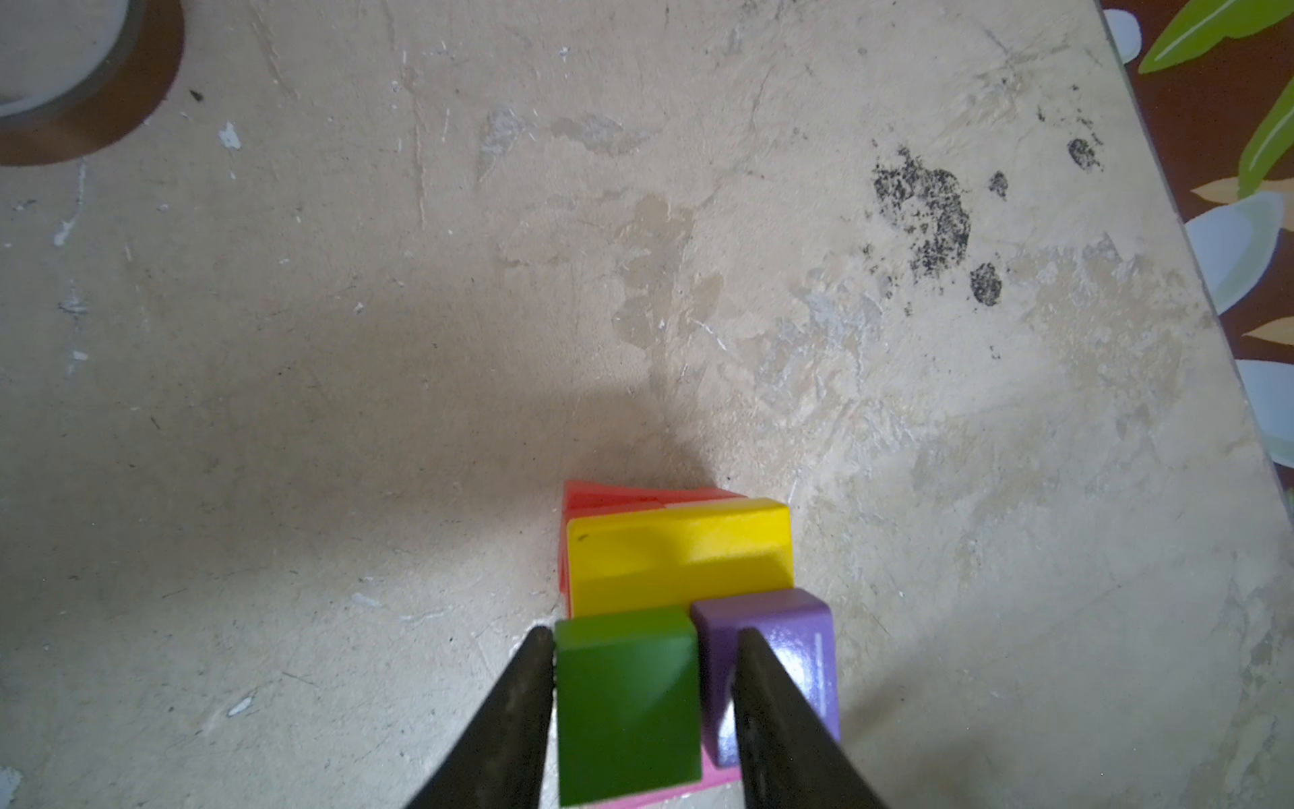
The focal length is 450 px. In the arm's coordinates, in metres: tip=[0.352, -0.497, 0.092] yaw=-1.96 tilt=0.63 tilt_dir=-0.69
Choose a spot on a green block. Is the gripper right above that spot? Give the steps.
Green block: at (627, 706)
Going straight down, the gripper lands at: (640, 661)
Offset right in the picture ≈ -0.003 m
Offset up in the picture ≈ -0.007 m
Picture right, in the arm's axes = (cos(yaw), sin(yaw)) = (cos(-1.96), sin(-1.96)) = (-0.379, -0.925)
Picture up, in the arm's axes = (-sin(yaw), cos(yaw)) = (0.925, -0.379)
Move = offset right * picture right + offset up * picture up = -0.003 * (-0.379, -0.925) + (-0.007) * (0.925, -0.379) = (-0.005, 0.005) m
Target = tip + move = (0.352, -0.497) + (-0.005, 0.005) = (0.347, -0.492) m
Length of the move = sqrt((-0.005)^2 + 0.005^2) = 0.007 m
Lined up (within 0.02 m)? 0.007 < 0.02, so yes
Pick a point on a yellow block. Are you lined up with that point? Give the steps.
Yellow block: at (672, 560)
Going straight down, the gripper lands at: (640, 661)
Offset right in the picture ≈ 0.012 m
Offset up in the picture ≈ 0.017 m
Picture right, in the arm's axes = (cos(yaw), sin(yaw)) = (cos(-1.96), sin(-1.96)) = (-0.379, -0.925)
Picture up, in the arm's axes = (-sin(yaw), cos(yaw)) = (0.925, -0.379)
Move = offset right * picture right + offset up * picture up = 0.012 * (-0.379, -0.925) + 0.017 * (0.925, -0.379) = (0.011, -0.018) m
Target = tip + move = (0.352, -0.497) + (0.011, -0.018) = (0.363, -0.515) m
Length of the move = sqrt(0.011^2 + (-0.018)^2) = 0.021 m
Lined up (within 0.02 m)? 0.021 >= 0.02, so no
